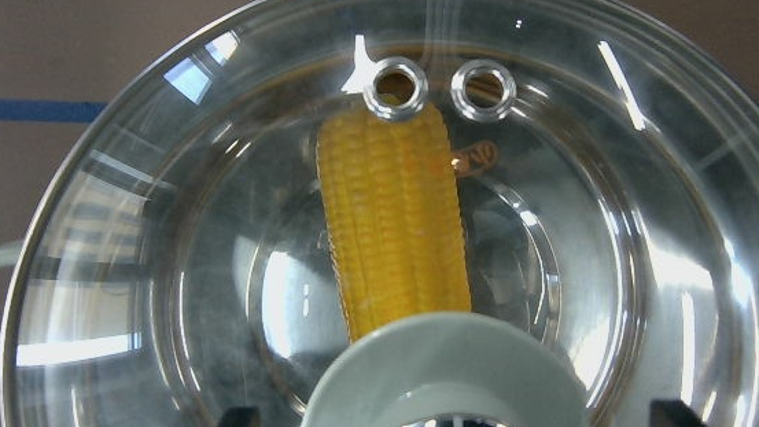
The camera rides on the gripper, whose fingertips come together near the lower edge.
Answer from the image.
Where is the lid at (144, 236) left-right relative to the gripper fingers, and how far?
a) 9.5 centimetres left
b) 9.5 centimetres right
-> a) 9.5 centimetres left
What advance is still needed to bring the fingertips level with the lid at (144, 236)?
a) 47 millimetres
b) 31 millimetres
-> a) 47 millimetres
